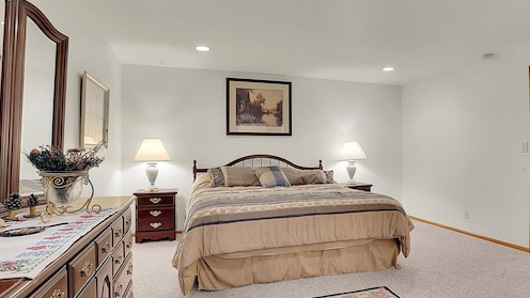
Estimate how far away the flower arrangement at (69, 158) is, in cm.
153.4
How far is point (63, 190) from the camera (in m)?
1.531
